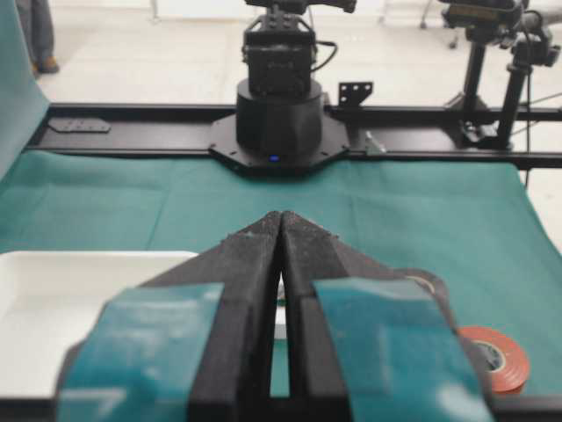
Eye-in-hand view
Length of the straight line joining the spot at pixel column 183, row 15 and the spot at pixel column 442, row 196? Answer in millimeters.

My estimate is 3805 millimeters.

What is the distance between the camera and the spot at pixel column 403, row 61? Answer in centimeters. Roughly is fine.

Somewhere near 341 centimeters.

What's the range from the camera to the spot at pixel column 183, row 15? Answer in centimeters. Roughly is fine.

416 centimeters or so.

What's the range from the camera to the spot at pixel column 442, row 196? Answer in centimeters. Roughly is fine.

74 centimeters or so.

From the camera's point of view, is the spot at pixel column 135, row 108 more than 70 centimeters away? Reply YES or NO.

YES.

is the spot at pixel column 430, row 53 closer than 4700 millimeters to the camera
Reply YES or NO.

YES.

